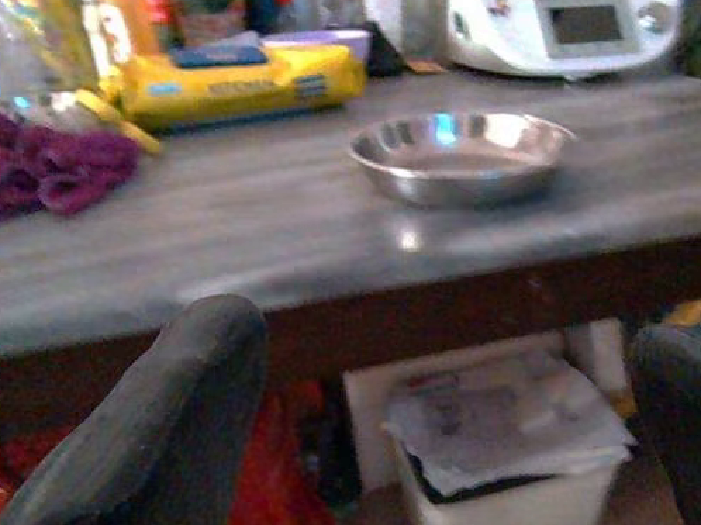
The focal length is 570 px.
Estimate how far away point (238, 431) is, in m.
0.088
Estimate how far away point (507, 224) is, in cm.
33.3
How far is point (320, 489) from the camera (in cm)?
96.5
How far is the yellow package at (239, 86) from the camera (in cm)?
55.1
